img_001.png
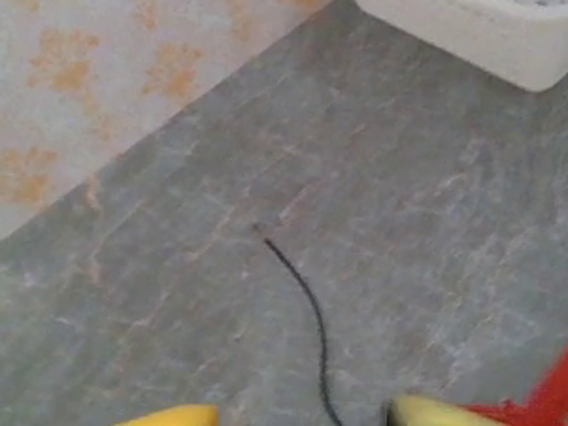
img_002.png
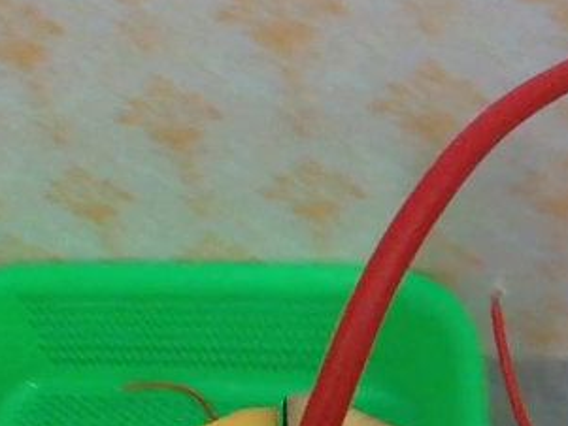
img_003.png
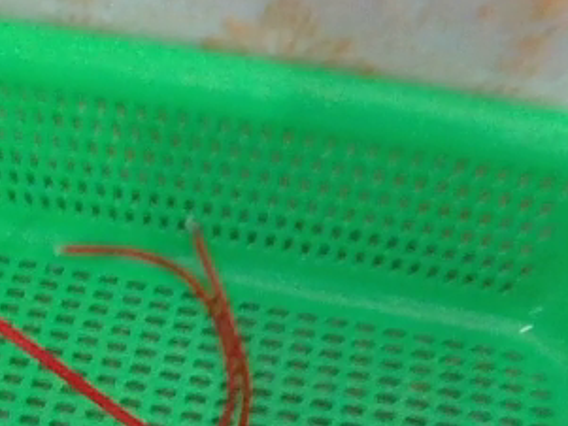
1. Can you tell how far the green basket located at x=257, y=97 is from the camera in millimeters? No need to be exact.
237 mm
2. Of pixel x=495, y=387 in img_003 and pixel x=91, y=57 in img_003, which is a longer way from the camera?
pixel x=495, y=387 in img_003
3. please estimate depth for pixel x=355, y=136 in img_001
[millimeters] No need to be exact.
550 mm
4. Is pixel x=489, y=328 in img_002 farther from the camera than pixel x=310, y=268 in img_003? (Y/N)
Y
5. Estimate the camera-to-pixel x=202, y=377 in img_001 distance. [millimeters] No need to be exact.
453 mm
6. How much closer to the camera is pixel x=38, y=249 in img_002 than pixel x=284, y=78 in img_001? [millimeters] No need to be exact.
94 mm
